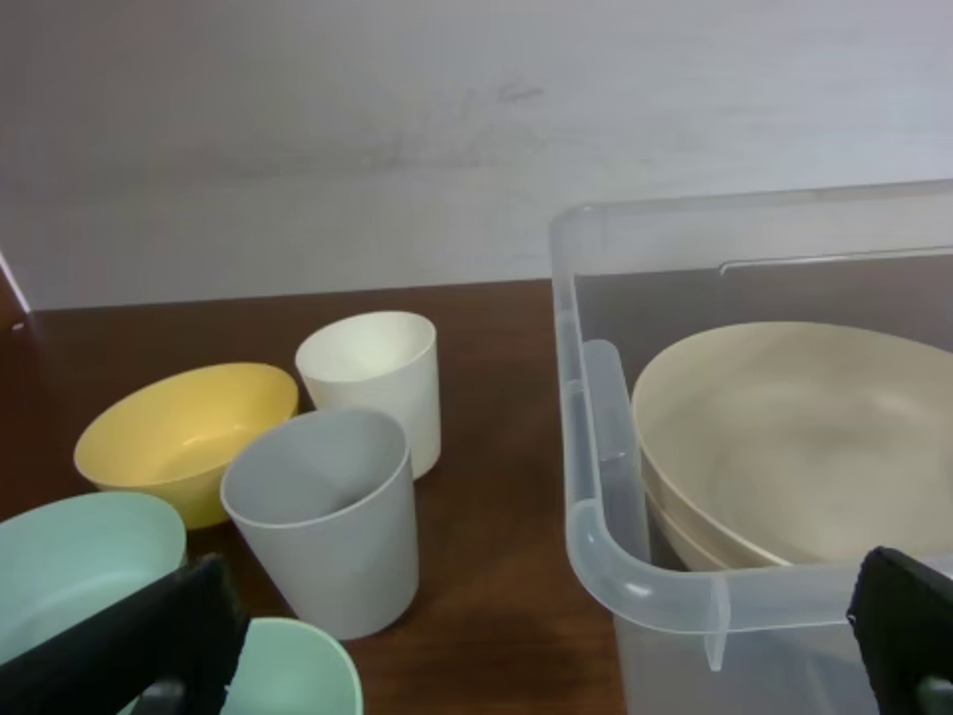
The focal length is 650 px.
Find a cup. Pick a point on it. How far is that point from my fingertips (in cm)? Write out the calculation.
Where the fingertips would meet: pixel (548, 587), depth ~ 9.5 cm
Cup: pixel (316, 485), depth ~ 29.9 cm
Forward = object depth - fingertip depth = 29.9 - 9.5 = 20.4 cm
Right of the fingertips ~ -11.0 cm
Down from the fingertips ~ 2.5 cm
Total distance = sqrt(forward**2 + right**2 + down**2) = sqrt(20.4**2 + (-11.0)**2 + 2.5**2) = 23.3 cm
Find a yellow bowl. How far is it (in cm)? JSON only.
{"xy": [157, 447], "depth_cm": 39.7}
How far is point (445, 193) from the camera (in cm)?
59.6
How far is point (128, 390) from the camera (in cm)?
51.0
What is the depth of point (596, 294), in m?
0.39
